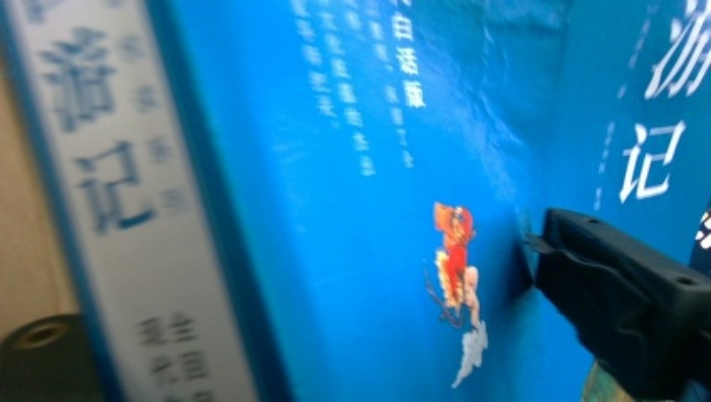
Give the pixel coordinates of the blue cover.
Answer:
(336, 166)

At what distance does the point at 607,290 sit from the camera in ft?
0.239

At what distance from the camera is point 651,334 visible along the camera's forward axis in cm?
6.5

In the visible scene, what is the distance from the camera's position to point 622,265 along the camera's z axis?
0.236ft

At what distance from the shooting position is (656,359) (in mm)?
64

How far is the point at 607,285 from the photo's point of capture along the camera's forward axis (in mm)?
73
